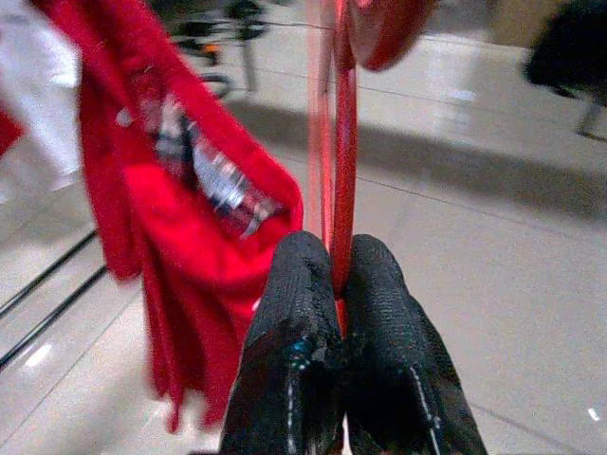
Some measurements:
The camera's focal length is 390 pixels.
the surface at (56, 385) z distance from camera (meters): 0.846
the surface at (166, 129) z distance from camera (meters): 0.266
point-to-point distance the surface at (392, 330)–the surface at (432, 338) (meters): 0.008
